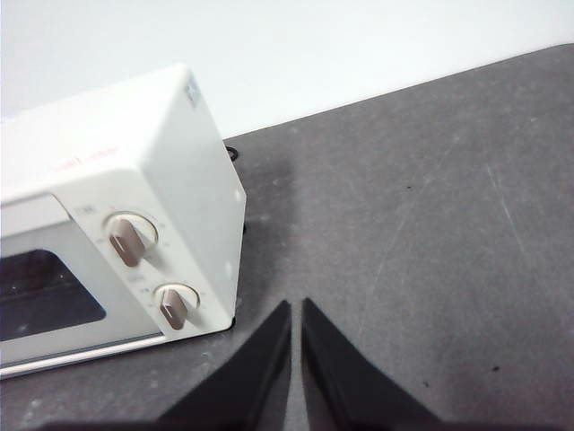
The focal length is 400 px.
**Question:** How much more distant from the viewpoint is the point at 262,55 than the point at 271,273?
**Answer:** 22.4 centimetres

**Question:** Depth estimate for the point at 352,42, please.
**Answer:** 66.5 centimetres

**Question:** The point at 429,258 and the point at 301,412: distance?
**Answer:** 19.0 centimetres

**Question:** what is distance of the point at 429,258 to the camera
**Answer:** 40.3 centimetres

